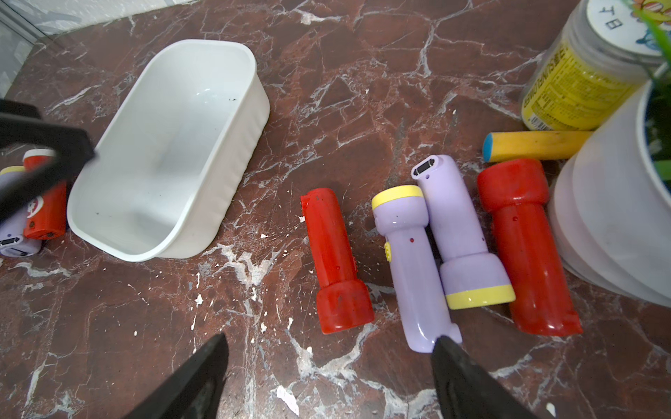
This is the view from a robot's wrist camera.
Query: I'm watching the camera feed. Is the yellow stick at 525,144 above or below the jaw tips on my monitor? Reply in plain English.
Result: In the image, the yellow stick at 525,144 is above the jaw tips.
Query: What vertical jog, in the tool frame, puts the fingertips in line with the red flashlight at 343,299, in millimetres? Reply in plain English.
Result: The up/down move of the end effector in its own frame that lines it up with the red flashlight at 343,299 is 53 millimeters down.
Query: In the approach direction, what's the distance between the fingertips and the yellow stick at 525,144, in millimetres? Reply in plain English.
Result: Depth-wise, along the approach, the yellow stick at 525,144 lies in front of the fingers by 149 millimeters.
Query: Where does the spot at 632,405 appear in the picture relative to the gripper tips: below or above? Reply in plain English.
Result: The spot at 632,405 appears below the gripper tips in the picture.
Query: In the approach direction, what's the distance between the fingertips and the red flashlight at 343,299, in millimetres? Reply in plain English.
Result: Depth-wise, along the approach, the red flashlight at 343,299 lies in front of the fingers by 75 millimeters.
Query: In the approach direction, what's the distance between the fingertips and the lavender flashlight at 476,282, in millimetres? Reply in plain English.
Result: Depth-wise, along the approach, the lavender flashlight at 476,282 lies in front of the fingers by 68 millimeters.
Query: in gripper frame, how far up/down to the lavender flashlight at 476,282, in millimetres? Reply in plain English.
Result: The up/down offset of the lavender flashlight at 476,282 from the tool axis, in the gripper frame, is 30 millimeters down.
